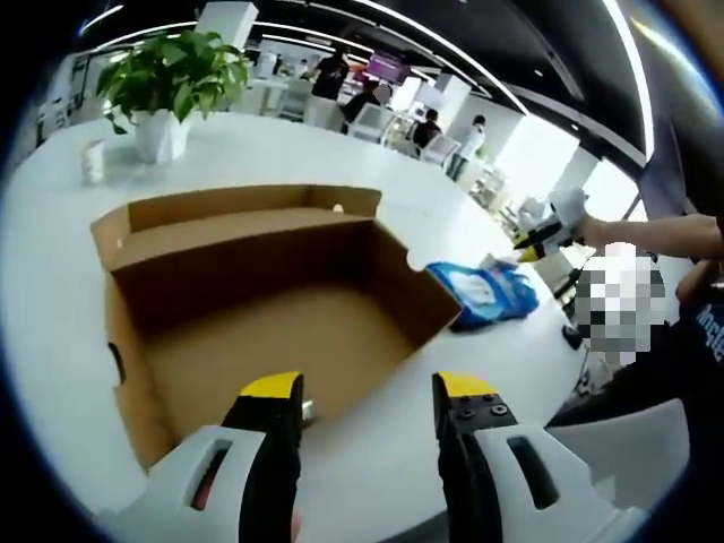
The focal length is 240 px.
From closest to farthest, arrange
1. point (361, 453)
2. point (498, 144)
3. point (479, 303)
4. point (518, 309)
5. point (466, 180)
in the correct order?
point (361, 453) < point (479, 303) < point (518, 309) < point (466, 180) < point (498, 144)

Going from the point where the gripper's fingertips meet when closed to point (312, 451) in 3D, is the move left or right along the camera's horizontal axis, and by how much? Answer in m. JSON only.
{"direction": "left", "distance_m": 0.047}

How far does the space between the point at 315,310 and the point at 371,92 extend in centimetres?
292.1

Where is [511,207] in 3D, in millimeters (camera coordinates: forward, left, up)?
(3945, -2731, 1220)

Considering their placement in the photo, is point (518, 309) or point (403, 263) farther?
point (518, 309)

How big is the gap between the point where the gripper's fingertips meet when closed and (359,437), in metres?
0.121

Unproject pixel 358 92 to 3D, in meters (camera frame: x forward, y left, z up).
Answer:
(2.328, 0.151, 2.172)

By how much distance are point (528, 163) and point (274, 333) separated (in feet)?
18.817

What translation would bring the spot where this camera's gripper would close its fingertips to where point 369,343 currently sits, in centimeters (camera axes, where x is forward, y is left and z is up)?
(13.9, -0.1, -3.2)

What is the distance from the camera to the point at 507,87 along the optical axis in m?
3.584

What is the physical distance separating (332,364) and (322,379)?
0.019 metres

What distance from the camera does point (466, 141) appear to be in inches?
123.03

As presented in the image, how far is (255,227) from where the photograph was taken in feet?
0.695

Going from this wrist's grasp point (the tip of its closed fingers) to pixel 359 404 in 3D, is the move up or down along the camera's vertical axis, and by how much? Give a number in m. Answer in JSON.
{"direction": "down", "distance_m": 0.081}

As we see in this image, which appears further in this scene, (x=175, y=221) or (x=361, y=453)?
(x=175, y=221)

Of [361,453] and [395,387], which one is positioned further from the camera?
[395,387]

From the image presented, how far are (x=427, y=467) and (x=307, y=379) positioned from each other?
0.510 ft

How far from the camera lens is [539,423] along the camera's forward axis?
25.8 cm

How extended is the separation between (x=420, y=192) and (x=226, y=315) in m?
0.670

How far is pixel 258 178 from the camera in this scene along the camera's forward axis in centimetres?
42.2

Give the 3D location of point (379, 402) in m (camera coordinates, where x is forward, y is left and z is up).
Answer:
(0.219, -0.009, -0.134)

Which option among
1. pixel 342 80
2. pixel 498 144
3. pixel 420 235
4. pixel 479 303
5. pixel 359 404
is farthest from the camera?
pixel 498 144

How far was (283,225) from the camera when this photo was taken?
0.222 m

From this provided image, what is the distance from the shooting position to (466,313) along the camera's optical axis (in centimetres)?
32.6

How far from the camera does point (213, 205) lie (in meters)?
0.266

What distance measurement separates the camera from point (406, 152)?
3170 millimetres

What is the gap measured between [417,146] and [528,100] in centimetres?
386.2
